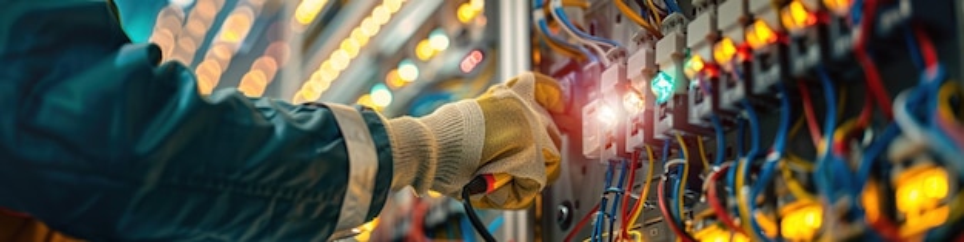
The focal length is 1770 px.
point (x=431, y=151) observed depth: 166 cm
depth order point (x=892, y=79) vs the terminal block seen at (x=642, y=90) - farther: The terminal block seen at (x=642, y=90)
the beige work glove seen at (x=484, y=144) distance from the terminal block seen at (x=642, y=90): 17 cm
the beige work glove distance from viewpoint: 171 cm
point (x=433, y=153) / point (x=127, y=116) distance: 33 cm
